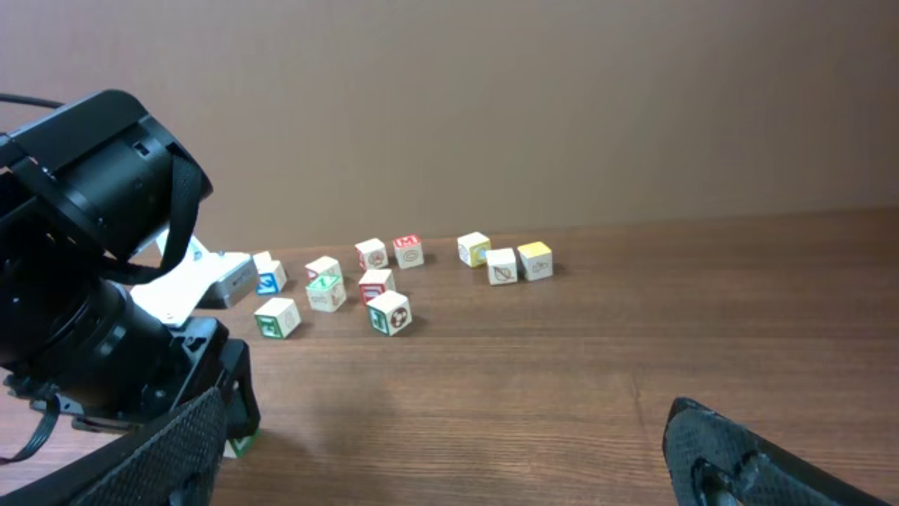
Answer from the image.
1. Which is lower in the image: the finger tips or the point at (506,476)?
the point at (506,476)
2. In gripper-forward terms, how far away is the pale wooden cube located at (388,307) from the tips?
12.1 in
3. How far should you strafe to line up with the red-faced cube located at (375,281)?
left: 3.0 in
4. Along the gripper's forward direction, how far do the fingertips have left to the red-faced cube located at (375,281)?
14.1 in
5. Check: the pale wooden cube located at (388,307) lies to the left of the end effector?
yep
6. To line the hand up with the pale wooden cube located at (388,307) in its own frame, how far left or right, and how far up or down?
left: 2.3 in, down: 6.4 in
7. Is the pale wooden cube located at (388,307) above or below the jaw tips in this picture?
above
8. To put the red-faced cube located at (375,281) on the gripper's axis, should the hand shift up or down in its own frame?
down
